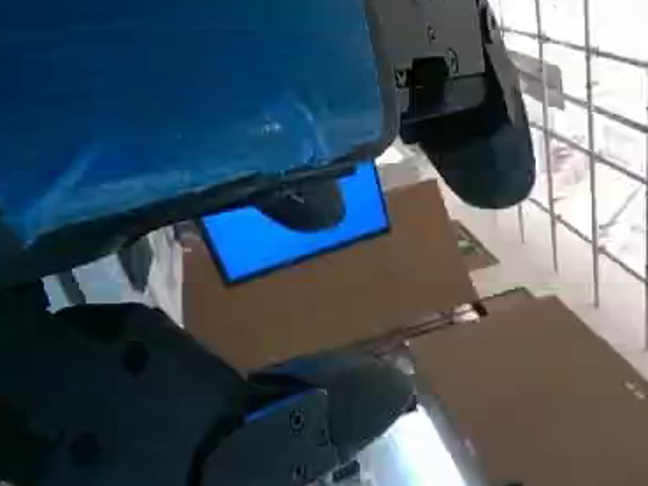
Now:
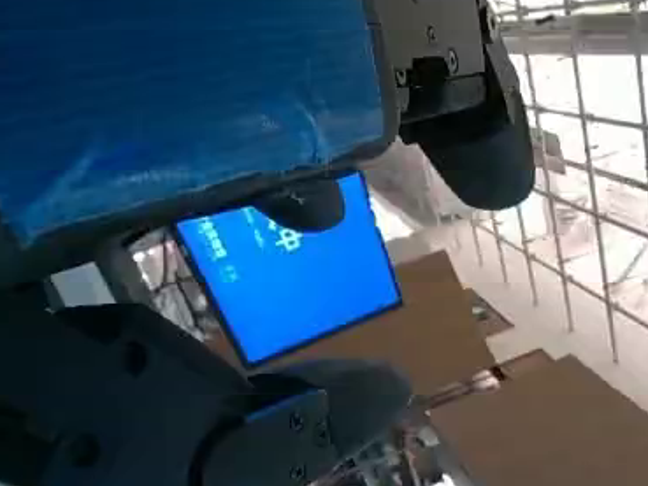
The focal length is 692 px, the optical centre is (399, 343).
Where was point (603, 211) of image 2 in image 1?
[598, 151]
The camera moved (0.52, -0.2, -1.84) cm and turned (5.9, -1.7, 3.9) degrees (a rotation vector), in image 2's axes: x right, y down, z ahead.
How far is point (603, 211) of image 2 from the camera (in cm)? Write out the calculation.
Match in image 1: (598, 151)
Lens distortion: small
Corrected for the turn = (598, 151) rotated by (-5.9, 1.7, -3.9) degrees = (604, 211)
Parallax in x = 604 - 603 = 1 px, too small to triangulate
Depth ~ 438.3 cm
